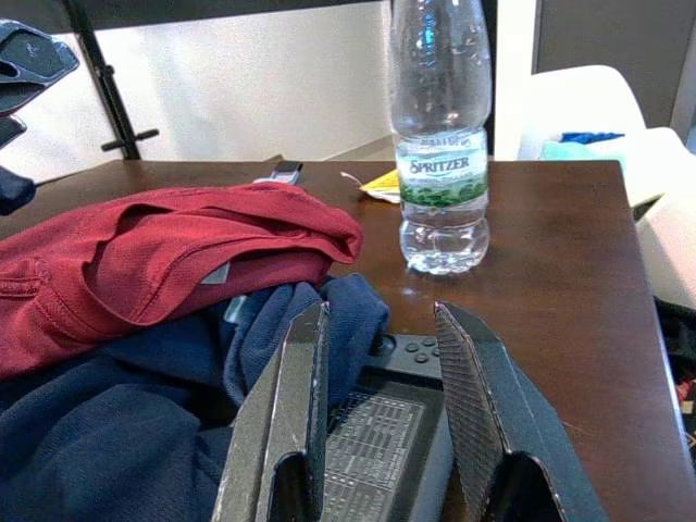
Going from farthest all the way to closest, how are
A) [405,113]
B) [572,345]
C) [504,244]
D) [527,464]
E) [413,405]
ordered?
[504,244] > [405,113] > [572,345] > [413,405] > [527,464]

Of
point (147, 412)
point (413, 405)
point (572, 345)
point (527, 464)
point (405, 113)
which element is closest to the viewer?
point (527, 464)

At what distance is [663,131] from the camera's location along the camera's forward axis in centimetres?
105.0

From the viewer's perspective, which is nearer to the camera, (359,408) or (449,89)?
(359,408)

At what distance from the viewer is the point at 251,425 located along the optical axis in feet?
0.226

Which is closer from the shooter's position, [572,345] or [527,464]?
[527,464]

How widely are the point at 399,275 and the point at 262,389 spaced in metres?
0.351

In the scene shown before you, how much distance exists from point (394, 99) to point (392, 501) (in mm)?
283

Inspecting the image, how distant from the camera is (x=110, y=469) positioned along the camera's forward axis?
0.158 meters

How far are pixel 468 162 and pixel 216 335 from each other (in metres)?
0.230

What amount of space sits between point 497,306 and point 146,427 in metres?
0.269

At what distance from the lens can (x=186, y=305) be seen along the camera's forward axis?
244mm

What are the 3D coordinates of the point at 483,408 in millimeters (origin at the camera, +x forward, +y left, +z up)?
(73, -23, -25)

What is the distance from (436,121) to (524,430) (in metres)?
0.302

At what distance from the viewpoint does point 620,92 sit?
3.551ft

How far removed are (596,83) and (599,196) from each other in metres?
0.734

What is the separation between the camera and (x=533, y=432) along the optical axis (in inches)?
2.63

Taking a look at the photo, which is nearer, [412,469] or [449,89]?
[412,469]

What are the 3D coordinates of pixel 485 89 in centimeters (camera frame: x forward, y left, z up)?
(33.5, -10.6, 12.7)

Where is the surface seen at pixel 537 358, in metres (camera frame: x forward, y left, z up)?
(0.298, -0.129, -0.068)

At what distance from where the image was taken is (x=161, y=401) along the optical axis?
203mm

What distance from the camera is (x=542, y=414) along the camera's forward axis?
0.231ft

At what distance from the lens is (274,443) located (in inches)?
2.56
